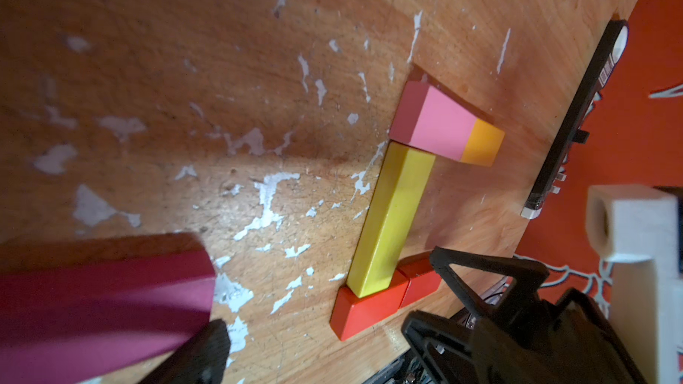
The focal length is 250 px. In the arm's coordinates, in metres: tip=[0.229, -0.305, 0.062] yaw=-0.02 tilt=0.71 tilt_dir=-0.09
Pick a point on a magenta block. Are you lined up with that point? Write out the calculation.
Magenta block: at (74, 322)
Spot straight below the gripper: (289, 263)
Error right in the image ~ -0.065 m
Error up in the image ~ 0.032 m (measured in the arm's xy plane; from this camera angle, the point appears below the landing spot)
Image right, in the arm's axes = (cos(yaw), sin(yaw)) = (cos(-0.02), sin(-0.02)) = (1.000, -0.020)
Image up, in the arm's axes = (-sin(yaw), cos(yaw)) = (0.020, 1.000)
Move = error right * image right + error up * image up = -0.065 * (1.000, -0.020) + 0.032 * (0.020, 1.000) = (-0.064, 0.033) m
Goal = tip + move = (0.229, -0.305) + (-0.064, 0.033) = (0.165, -0.272) m
Length of the move = sqrt((-0.064)**2 + 0.033**2) = 0.072 m
Lined up (within 0.02 m)? 0.072 >= 0.02, so no
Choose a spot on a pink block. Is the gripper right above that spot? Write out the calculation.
Pink block: at (433, 125)
Spot straight below the gripper: (289, 263)
Error right in the image ~ 0.083 m
Error up in the image ~ 0.053 m
Image right, in the arm's axes = (cos(yaw), sin(yaw)) = (cos(-0.02), sin(-0.02)) = (1.000, -0.020)
Image up, in the arm's axes = (-sin(yaw), cos(yaw)) = (0.020, 1.000)
Move = error right * image right + error up * image up = 0.083 * (1.000, -0.020) + 0.053 * (0.020, 1.000) = (0.084, 0.051) m
Goal = tip + move = (0.229, -0.305) + (0.084, 0.051) = (0.313, -0.254) m
Length of the move = sqrt(0.084**2 + 0.051**2) = 0.098 m
Lined up (within 0.02 m)? 0.098 >= 0.02, so no
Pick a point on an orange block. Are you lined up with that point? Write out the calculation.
Orange block: at (359, 313)
Spot straight below the gripper: (289, 263)
Error right in the image ~ 0.034 m
Error up in the image ~ -0.051 m
Image right, in the arm's axes = (cos(yaw), sin(yaw)) = (cos(-0.02), sin(-0.02)) = (1.000, -0.020)
Image up, in the arm's axes = (-sin(yaw), cos(yaw)) = (0.020, 1.000)
Move = error right * image right + error up * image up = 0.034 * (1.000, -0.020) + (-0.051) * (0.020, 1.000) = (0.033, -0.052) m
Goal = tip + move = (0.229, -0.305) + (0.033, -0.052) = (0.262, -0.357) m
Length of the move = sqrt(0.033**2 + (-0.052)**2) = 0.062 m
Lined up (within 0.02 m)? 0.062 >= 0.02, so no
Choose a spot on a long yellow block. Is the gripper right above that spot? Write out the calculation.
Long yellow block: at (406, 169)
Spot straight below the gripper: (289, 263)
Error right in the image ~ 0.065 m
Error up in the image ~ 0.033 m
Image right, in the arm's axes = (cos(yaw), sin(yaw)) = (cos(-0.02), sin(-0.02)) = (1.000, -0.020)
Image up, in the arm's axes = (-sin(yaw), cos(yaw)) = (0.020, 1.000)
Move = error right * image right + error up * image up = 0.065 * (1.000, -0.020) + 0.033 * (0.020, 1.000) = (0.066, 0.032) m
Goal = tip + move = (0.229, -0.305) + (0.066, 0.032) = (0.295, -0.273) m
Length of the move = sqrt(0.066**2 + 0.032**2) = 0.073 m
Lined up (within 0.02 m)? 0.073 >= 0.02, so no
